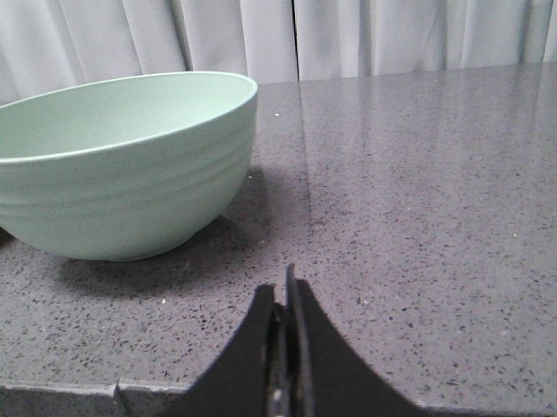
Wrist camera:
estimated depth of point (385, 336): 21 cm
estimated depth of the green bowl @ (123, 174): 21 cm
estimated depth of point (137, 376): 21 cm
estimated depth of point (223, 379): 7 cm
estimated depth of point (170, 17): 74 cm
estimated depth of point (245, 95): 32 cm
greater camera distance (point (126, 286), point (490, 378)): Point (126, 286)
